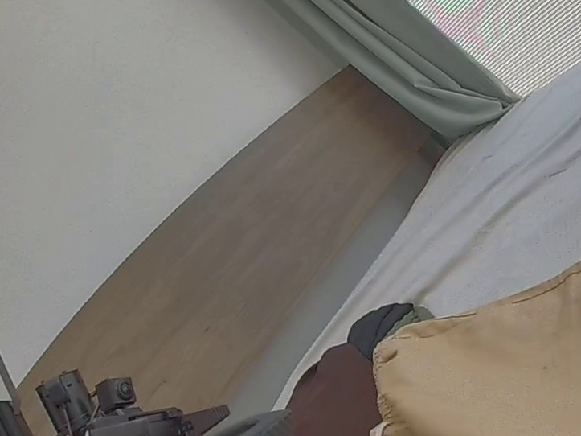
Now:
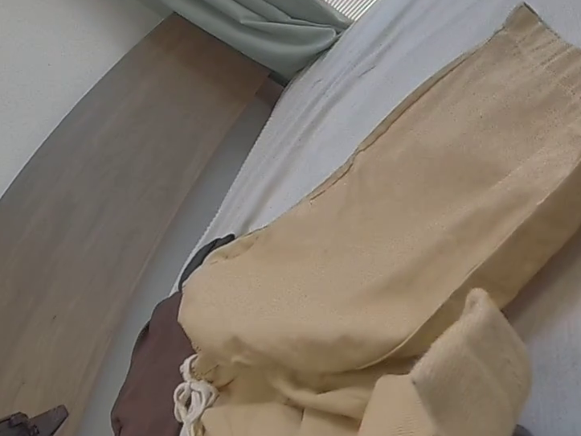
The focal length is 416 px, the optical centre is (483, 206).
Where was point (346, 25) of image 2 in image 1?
[513, 101]
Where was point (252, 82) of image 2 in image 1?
[415, 140]
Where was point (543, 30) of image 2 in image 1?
out of view
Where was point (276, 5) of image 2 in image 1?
[448, 72]
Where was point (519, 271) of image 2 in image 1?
out of view
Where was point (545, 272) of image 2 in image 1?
out of view
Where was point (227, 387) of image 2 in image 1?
out of view
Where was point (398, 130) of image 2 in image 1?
out of view
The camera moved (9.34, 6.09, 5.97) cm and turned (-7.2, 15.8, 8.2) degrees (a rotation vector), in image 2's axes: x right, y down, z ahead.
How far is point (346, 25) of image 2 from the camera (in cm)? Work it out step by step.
In image 1: (513, 101)
Lens distortion: too large to triangulate
Estimated depth ≈ 118.2 cm
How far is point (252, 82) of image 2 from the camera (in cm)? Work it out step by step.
In image 1: (415, 140)
Lens distortion: too large to triangulate
Estimated depth ≈ 122.2 cm
